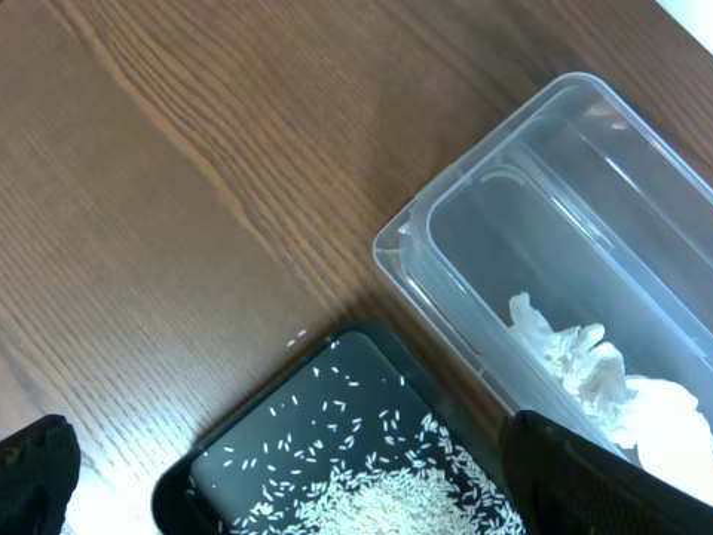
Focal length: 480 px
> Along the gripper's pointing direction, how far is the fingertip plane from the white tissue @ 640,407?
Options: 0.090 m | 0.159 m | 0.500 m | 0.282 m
0.159 m
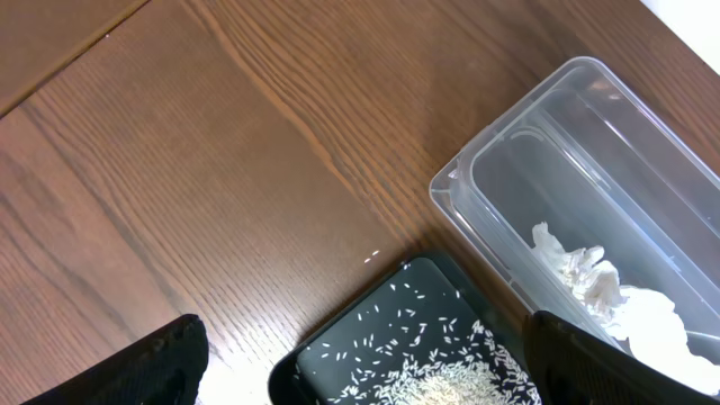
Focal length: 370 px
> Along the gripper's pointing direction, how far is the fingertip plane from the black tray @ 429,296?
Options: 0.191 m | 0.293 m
0.191 m
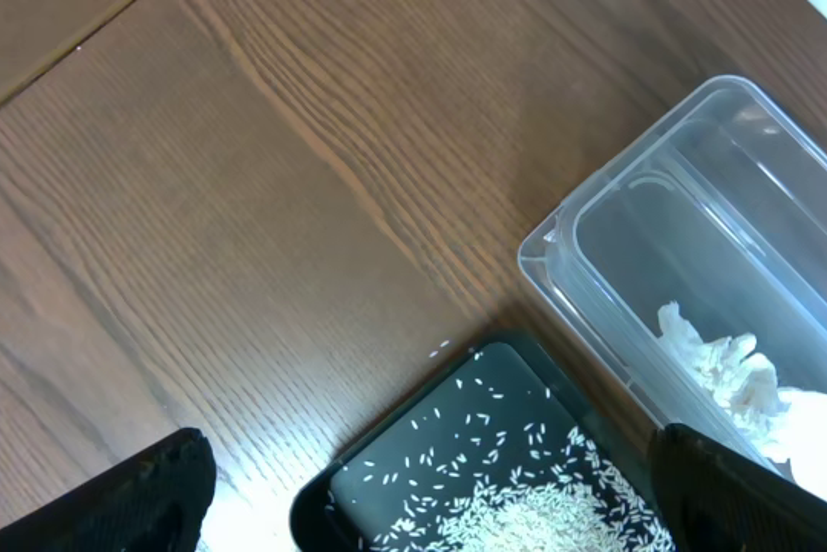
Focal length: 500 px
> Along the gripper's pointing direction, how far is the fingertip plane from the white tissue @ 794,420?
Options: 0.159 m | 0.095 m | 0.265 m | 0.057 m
0.159 m
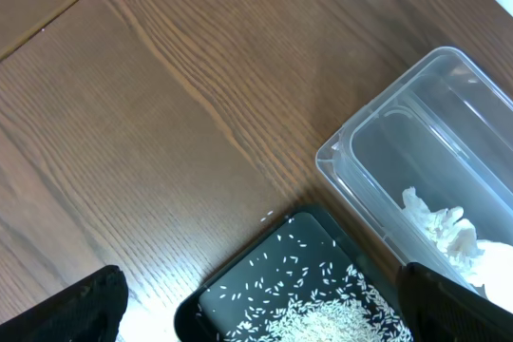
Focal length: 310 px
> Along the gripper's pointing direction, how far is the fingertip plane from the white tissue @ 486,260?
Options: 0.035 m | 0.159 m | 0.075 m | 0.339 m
0.159 m
